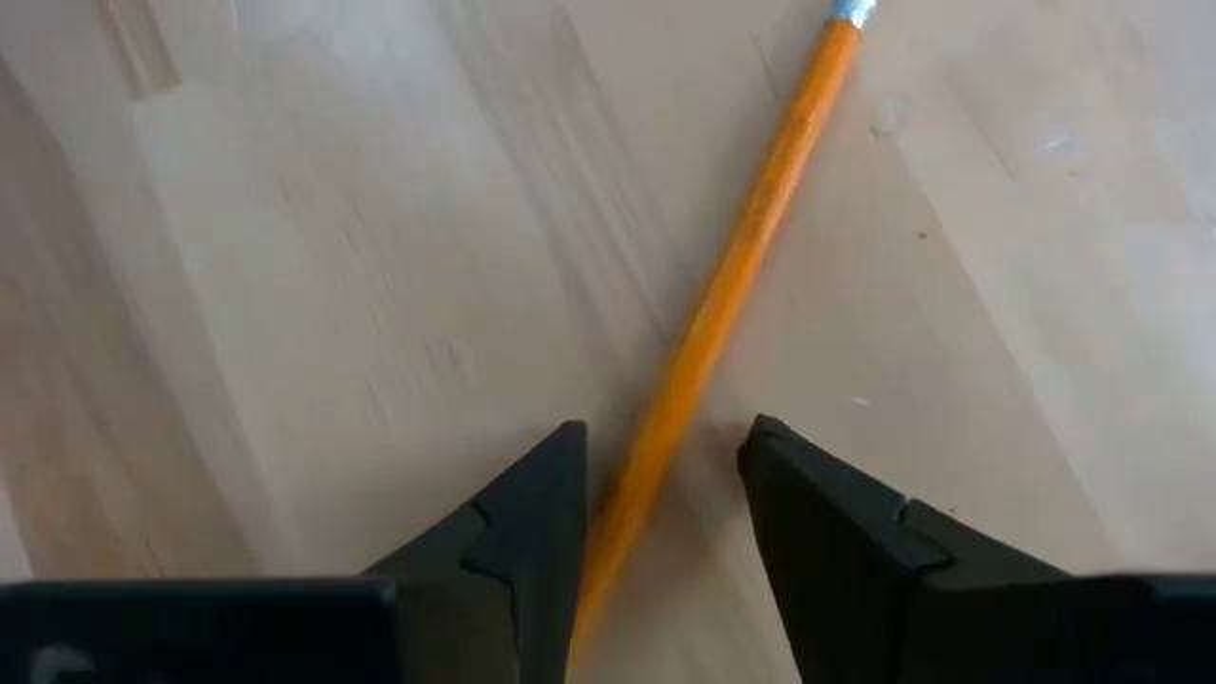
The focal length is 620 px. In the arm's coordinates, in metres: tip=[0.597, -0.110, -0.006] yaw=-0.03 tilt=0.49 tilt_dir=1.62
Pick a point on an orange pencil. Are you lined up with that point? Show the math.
Orange pencil: at (740, 247)
Spot straight below the gripper: (681, 450)
Gap right in the image ≈ 0.008 m
Gap up in the image ≈ 0.032 m
Image right, in the arm's axes = (cos(yaw), sin(yaw)) = (cos(-0.03), sin(-0.03)) = (1.000, -0.030)
Image up, in the arm's axes = (-sin(yaw), cos(yaw)) = (0.030, 1.000)
Move = gap right · image right + gap up · image up = 0.008 · (1.000, -0.030) + 0.032 · (0.030, 1.000) = (0.009, 0.032) m
Target = tip + move = (0.597, -0.110) + (0.009, 0.032) = (0.606, -0.078) m
Length of the move = √(0.009² + 0.032²) = 0.033 m
Lined up (within 0.02 m)? 0.033 ≥ 0.02, so no
